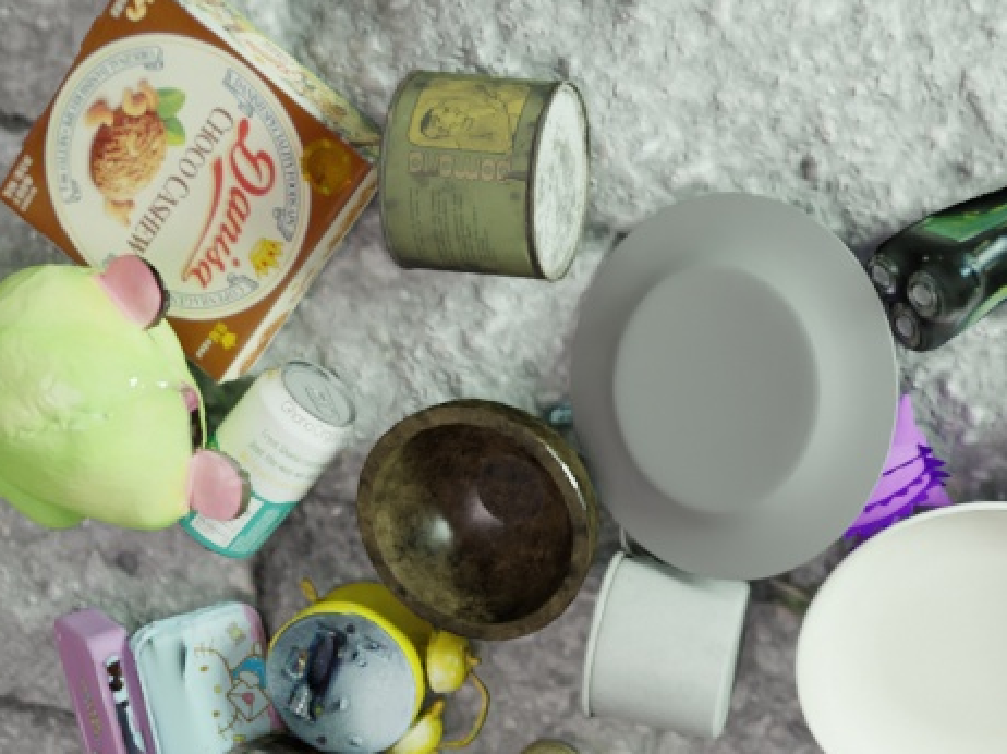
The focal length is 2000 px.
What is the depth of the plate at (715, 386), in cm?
92.1
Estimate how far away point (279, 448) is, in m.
0.979
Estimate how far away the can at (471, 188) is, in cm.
90.5
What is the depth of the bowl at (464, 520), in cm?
98.5
